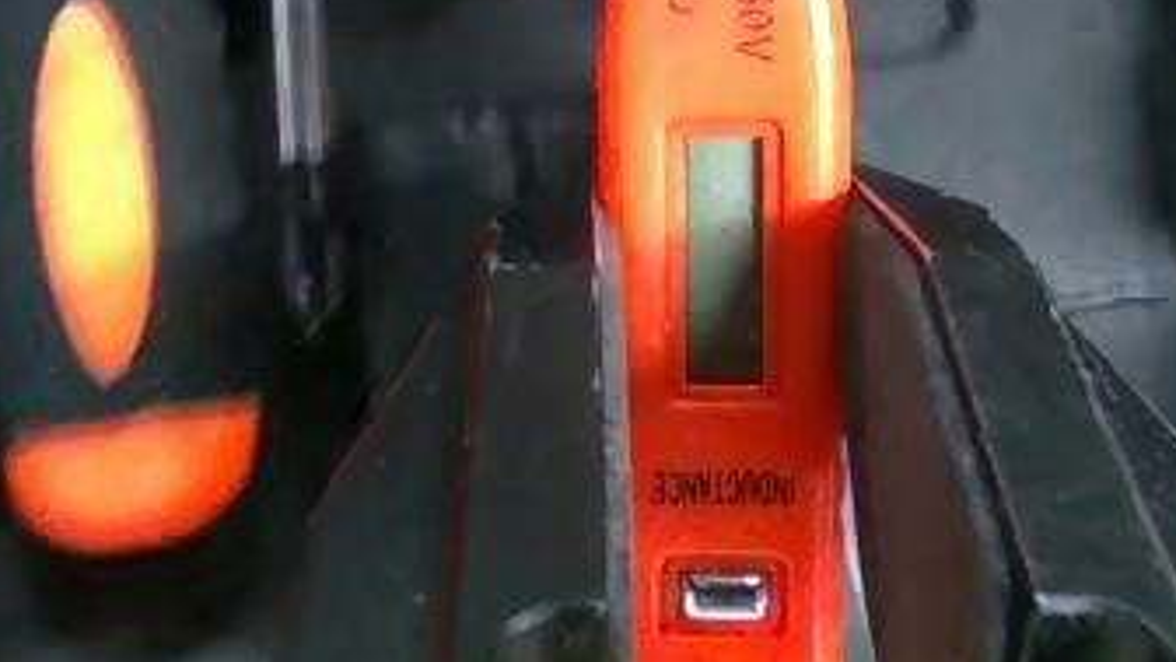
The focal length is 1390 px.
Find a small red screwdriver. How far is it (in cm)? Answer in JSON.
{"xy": [722, 183], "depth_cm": 8.9}
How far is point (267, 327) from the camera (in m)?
0.119
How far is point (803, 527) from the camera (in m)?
0.092
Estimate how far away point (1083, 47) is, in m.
0.131
